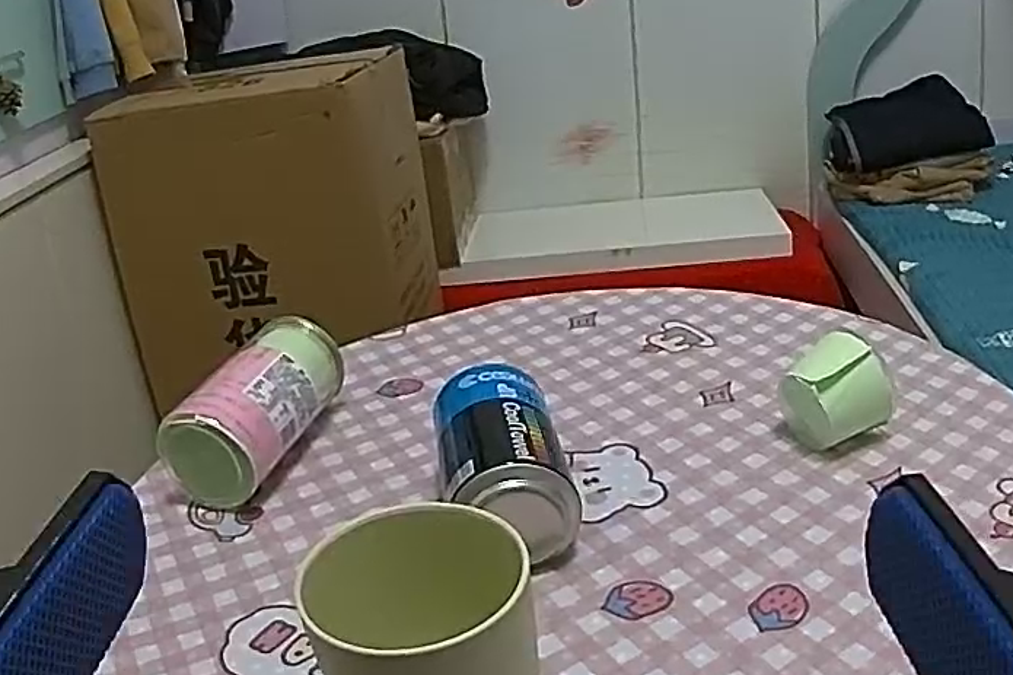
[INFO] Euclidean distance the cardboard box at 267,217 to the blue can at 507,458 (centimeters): 93.8
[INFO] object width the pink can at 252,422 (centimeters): 6.7
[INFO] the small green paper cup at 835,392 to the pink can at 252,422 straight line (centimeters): 33.0
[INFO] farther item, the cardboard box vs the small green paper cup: cardboard box
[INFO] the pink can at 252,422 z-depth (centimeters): 50.1
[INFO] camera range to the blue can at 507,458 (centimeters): 41.6
